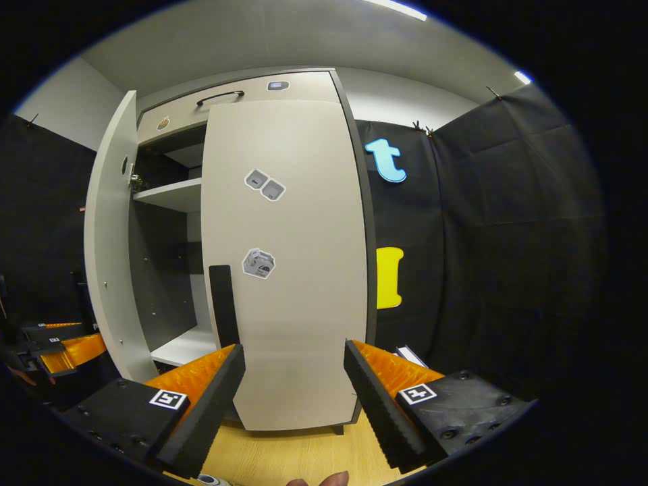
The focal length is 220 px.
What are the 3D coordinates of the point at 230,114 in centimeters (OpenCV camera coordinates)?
(-15.4, -26.5, 29.7)

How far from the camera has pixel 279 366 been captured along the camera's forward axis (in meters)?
0.289

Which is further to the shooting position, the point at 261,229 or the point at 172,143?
the point at 172,143

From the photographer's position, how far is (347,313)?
12.35 inches

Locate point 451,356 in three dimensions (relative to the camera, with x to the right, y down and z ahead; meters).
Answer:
(0.716, 0.659, 0.854)

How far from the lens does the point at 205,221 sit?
0.917 ft

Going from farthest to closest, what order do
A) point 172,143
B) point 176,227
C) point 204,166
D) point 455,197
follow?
point 455,197 → point 176,227 → point 172,143 → point 204,166

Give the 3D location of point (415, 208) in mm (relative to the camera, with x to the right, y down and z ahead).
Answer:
(466, -196, 1015)

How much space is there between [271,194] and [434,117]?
1.519m

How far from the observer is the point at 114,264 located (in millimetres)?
280

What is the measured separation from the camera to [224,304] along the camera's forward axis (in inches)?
10.15

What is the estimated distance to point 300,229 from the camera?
0.309m

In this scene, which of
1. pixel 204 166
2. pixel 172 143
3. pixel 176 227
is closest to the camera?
pixel 204 166

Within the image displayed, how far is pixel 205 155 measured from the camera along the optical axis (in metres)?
0.284

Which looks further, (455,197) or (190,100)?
(455,197)

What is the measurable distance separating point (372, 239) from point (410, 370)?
10.24 inches

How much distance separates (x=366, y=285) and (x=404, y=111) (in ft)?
4.623

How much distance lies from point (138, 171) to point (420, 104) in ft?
5.577

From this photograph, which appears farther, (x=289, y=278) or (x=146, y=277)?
(x=146, y=277)

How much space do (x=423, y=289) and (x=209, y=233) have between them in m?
1.029

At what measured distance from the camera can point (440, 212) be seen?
3.386ft

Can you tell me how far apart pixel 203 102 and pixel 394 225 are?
93.1cm

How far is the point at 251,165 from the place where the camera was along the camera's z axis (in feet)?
0.983
